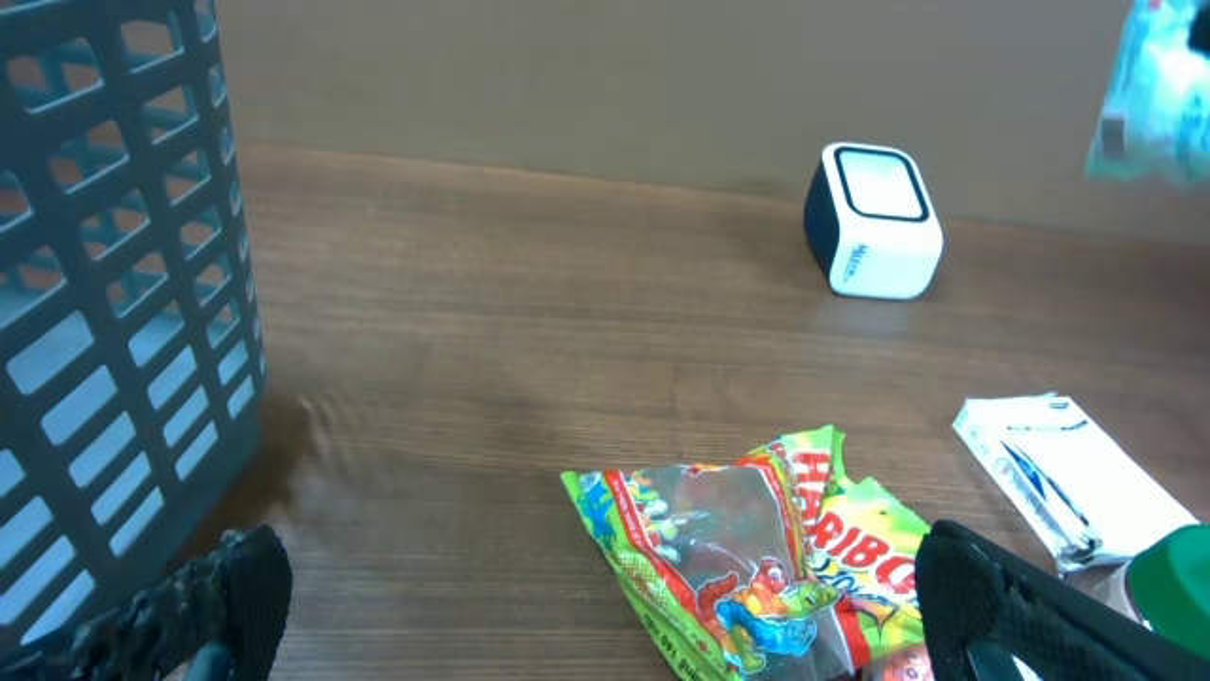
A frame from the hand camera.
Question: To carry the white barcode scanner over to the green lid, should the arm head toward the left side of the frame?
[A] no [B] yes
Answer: A

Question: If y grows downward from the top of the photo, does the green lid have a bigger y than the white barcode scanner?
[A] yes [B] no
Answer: A

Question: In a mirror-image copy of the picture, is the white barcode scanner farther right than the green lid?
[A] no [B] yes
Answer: B

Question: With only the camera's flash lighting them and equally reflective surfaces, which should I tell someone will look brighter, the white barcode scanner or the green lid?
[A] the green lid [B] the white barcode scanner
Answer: A

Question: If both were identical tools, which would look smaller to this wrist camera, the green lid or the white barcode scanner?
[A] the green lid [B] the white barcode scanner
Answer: B

